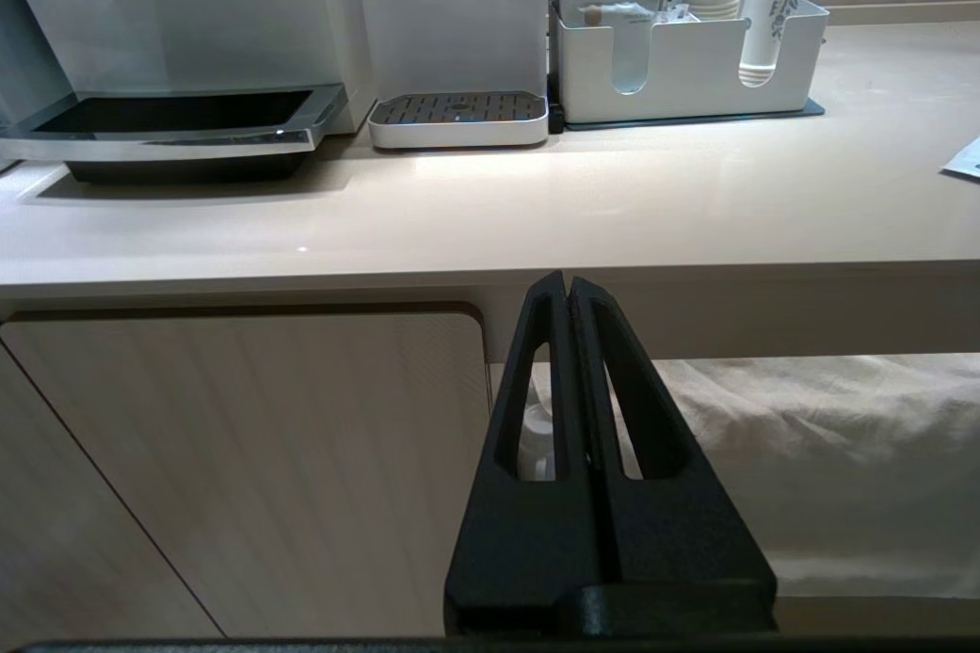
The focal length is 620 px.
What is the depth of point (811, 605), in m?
0.804
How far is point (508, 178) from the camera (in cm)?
58.6
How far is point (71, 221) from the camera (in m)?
0.555
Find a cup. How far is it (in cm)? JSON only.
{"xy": [763, 52], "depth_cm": 64.8}
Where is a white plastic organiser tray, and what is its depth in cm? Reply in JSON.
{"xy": [691, 87], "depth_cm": 65.9}
